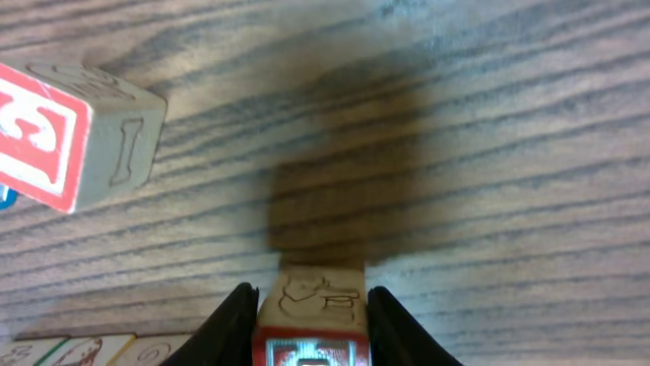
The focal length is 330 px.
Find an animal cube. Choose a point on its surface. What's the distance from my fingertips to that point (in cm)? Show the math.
Where the fingertips would meet: at (321, 302), depth ≈ 9.5 cm
Animal cube: at (312, 321), depth ≈ 7.7 cm
Ahead = object depth - fingertip depth = 7.7 - 9.5 = -1.8 cm
Right of the fingertips ≈ -0.2 cm
Down from the fingertips ≈ -0.2 cm
Straight-line distance = √(ahead² + right² + down²) = √((-1.8)² + (-0.2)² + (-0.2)²) = 1.8 cm
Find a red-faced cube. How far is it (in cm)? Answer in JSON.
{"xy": [82, 120], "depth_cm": 7.5}
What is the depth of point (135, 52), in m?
0.100
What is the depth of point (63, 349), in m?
0.128
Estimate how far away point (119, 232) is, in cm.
11.8
